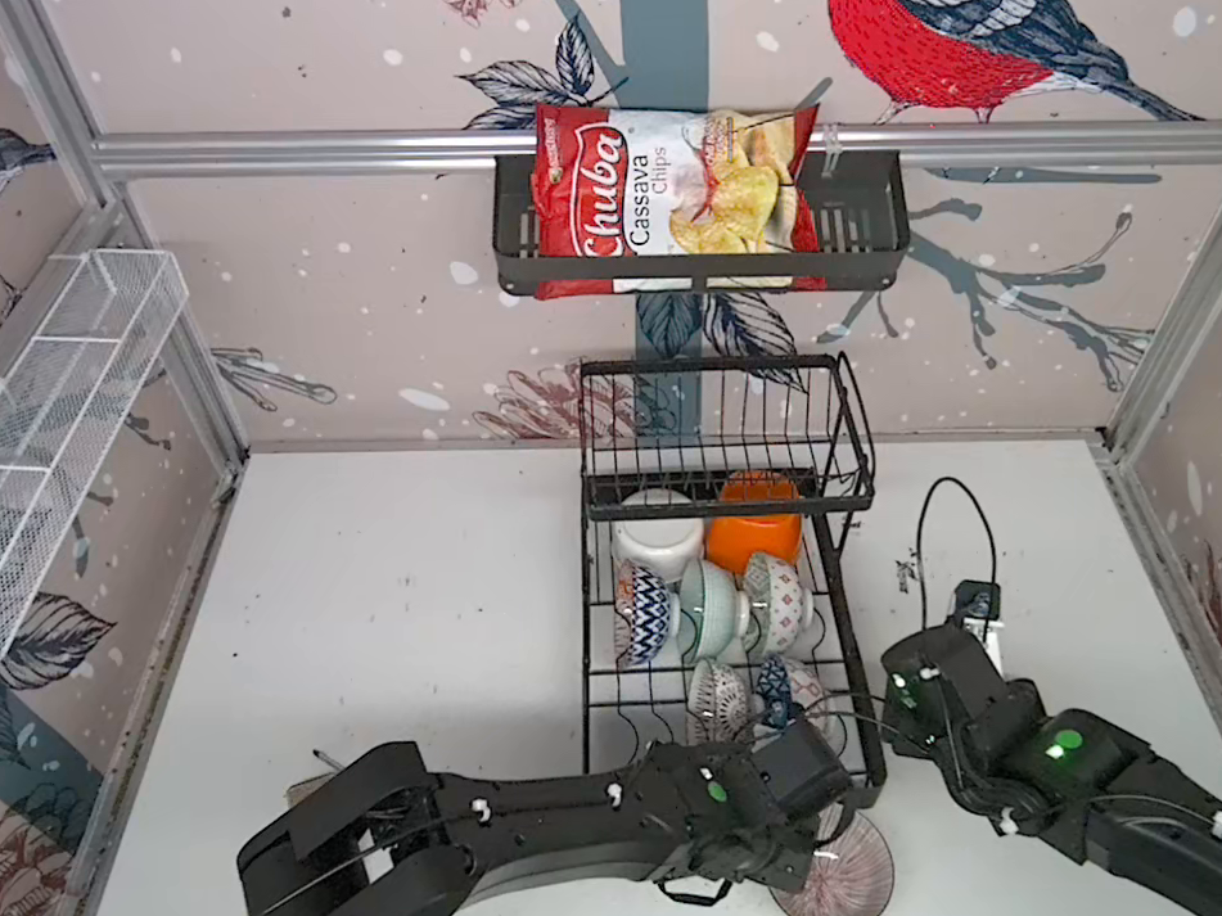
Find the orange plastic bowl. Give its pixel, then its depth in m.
(730, 541), 1.036 m
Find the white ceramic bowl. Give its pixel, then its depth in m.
(661, 531), 1.040 m
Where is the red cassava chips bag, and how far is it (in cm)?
(608, 184), 89.6 cm
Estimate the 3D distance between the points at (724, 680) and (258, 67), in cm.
73.9
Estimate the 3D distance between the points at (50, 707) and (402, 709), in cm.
32.9
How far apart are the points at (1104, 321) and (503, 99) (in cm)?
75.9
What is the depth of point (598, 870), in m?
0.560
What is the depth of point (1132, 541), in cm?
114.6
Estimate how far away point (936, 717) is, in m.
0.636
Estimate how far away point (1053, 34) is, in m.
0.893
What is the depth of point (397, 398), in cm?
122.7
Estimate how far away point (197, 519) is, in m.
1.208
